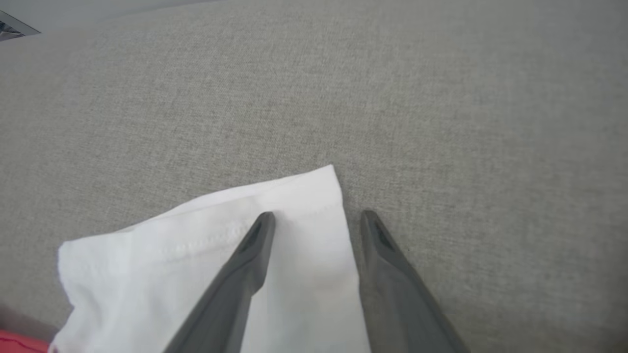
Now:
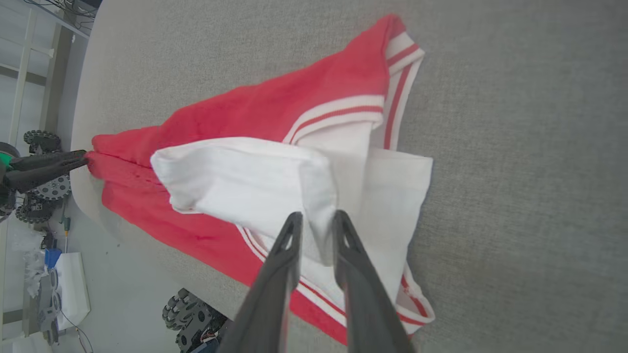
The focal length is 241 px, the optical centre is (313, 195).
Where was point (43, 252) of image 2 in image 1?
out of view
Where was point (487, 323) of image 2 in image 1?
out of view
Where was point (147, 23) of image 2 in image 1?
out of view
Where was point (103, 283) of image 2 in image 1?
out of view
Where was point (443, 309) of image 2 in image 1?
out of view
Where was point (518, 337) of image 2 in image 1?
out of view
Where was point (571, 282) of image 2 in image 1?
out of view
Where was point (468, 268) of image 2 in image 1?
out of view
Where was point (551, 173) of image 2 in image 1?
out of view
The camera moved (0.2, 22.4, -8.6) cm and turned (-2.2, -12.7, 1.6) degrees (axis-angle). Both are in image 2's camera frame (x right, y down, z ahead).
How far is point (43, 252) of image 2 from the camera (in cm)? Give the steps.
Same point in image 1: out of view, so can't triangulate
Depth by eye ~ 150.2 cm
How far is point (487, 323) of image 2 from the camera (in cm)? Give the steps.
Same point in image 1: out of view, so can't triangulate
Depth by eye ~ 11.5 cm
